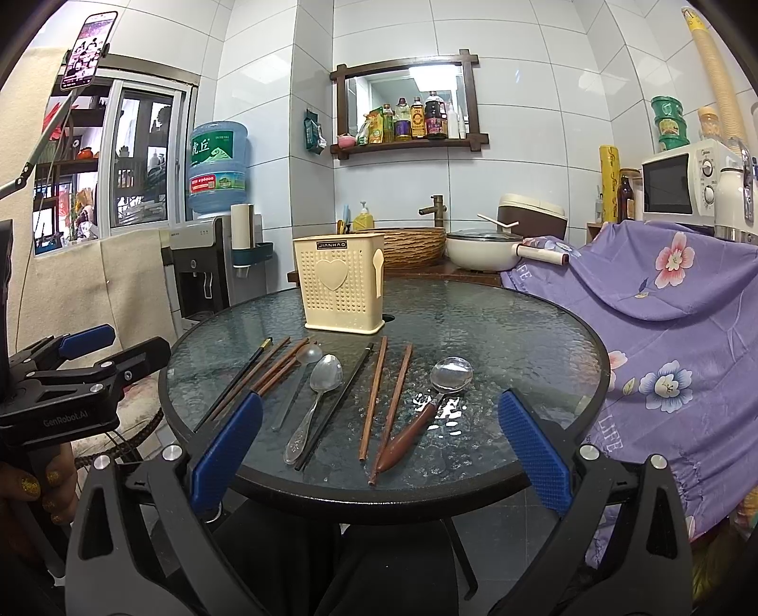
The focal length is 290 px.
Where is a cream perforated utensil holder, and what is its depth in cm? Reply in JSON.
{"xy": [340, 279], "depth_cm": 45.5}
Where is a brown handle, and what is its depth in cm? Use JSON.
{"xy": [396, 450], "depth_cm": 20.2}
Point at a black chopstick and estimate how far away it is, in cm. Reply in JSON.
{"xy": [311, 443], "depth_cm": 22.5}
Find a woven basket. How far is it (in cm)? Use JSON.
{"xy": [409, 247], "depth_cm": 99.9}
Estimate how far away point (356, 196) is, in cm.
142.1
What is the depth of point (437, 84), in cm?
113.0
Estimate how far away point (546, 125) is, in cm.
102.8
